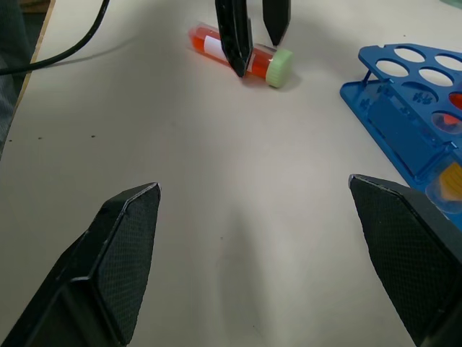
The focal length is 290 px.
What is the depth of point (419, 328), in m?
0.065
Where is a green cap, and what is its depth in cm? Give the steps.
Pixel: (279, 69)
Edge pixels: (272, 86), (288, 50)
Size in pixels = sqrt((288 - 272)^2 + (86 - 50)^2) = 39 px
Real size: about 3.4 cm
Depth = focal length * real size / size in pixels = 290 * 3.4 / 39 = 25.3 cm
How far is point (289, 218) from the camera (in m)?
0.179
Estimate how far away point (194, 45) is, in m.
0.278
